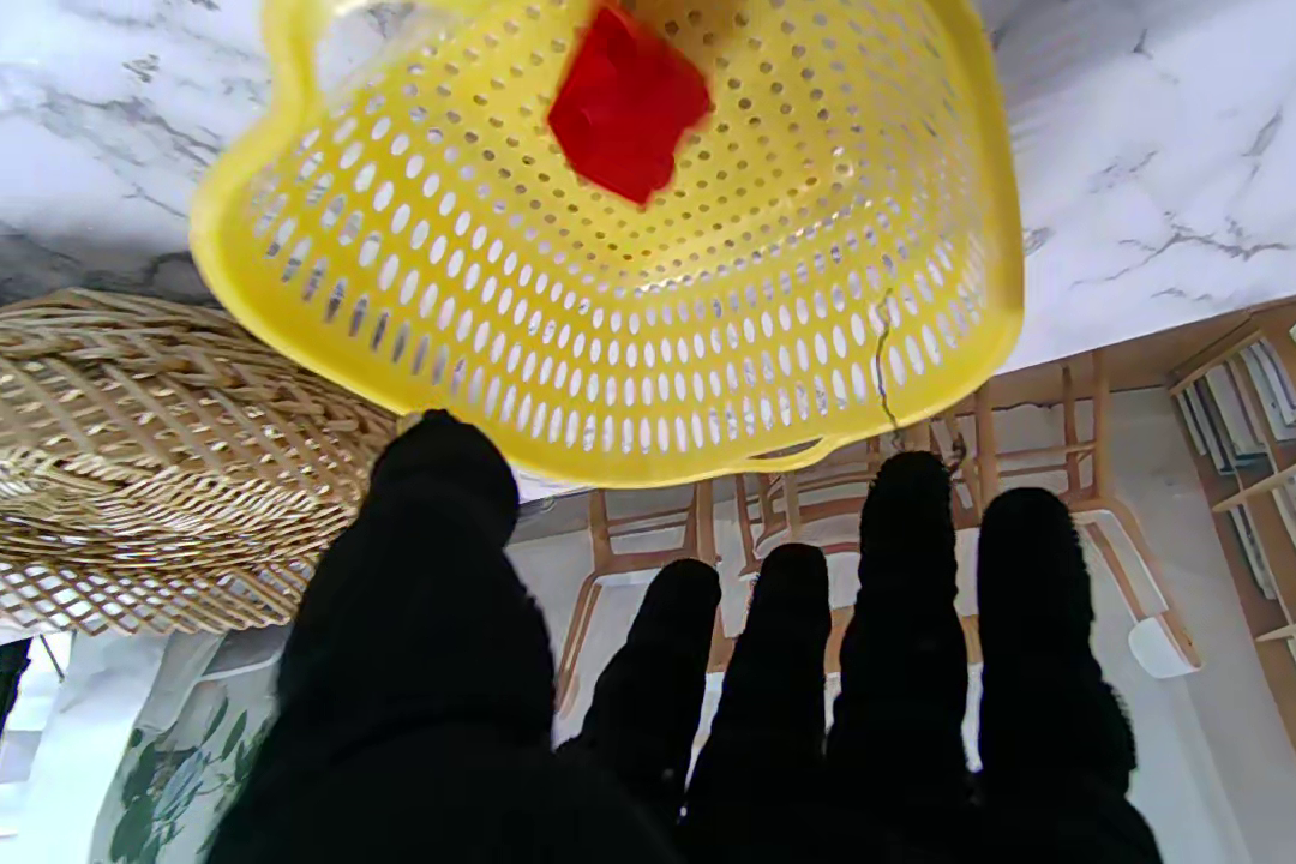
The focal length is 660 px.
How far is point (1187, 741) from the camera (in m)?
0.52
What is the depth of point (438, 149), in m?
0.17
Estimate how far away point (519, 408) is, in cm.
21.7
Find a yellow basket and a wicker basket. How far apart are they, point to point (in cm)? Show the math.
Yellow basket: pixel (695, 337), depth ≈ 23.6 cm
Wicker basket: pixel (178, 451), depth ≈ 20.7 cm
Offset in the image plane ≈ 16.8 cm
Depth offset = 23.6 - 20.7 = 2.9 cm
Straight-line distance = √(offset in the image plane² + depth offset²) = √(16.8² + 2.9²) = 17.0 cm
